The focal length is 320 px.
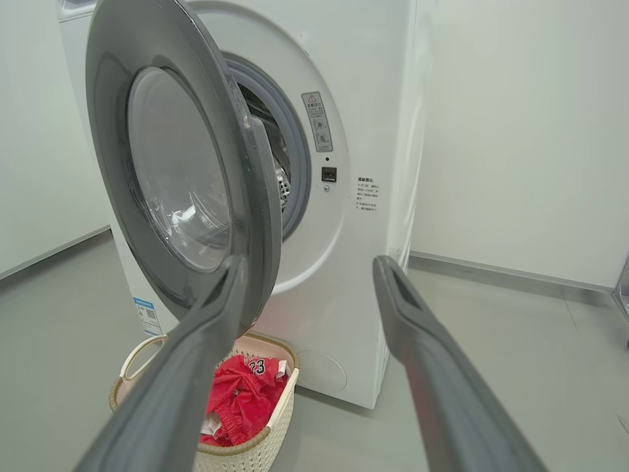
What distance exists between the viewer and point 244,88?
18.67 inches

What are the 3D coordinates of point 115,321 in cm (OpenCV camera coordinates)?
(-56.1, 23.9, 86.0)

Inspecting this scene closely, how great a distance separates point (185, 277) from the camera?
21.47 inches

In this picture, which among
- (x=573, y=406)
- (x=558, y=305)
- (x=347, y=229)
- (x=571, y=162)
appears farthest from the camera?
(x=558, y=305)

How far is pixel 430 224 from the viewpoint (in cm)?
100.3

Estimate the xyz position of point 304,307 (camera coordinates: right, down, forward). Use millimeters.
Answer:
(-16, 123, 549)

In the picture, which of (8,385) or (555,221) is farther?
(555,221)

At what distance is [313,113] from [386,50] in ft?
0.376

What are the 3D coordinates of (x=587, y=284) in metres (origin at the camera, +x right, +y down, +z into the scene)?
(0.756, 0.133, 0.900)

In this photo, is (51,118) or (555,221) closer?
(555,221)

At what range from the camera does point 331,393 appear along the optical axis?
61.0cm

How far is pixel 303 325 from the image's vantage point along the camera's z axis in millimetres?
565

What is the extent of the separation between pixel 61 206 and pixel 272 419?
1.122 meters

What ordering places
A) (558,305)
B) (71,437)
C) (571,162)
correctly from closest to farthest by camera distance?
(71,437) < (571,162) < (558,305)

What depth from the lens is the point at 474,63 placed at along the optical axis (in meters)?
0.806

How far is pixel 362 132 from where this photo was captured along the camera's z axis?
1.355 feet

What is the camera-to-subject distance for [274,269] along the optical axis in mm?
333

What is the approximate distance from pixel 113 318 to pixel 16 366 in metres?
0.239

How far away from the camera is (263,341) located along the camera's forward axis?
0.601 meters

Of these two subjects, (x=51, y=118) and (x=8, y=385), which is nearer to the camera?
(x=8, y=385)

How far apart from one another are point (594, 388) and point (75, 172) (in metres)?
1.625

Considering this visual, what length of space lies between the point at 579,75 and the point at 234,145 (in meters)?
0.838

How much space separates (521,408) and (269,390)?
502 mm
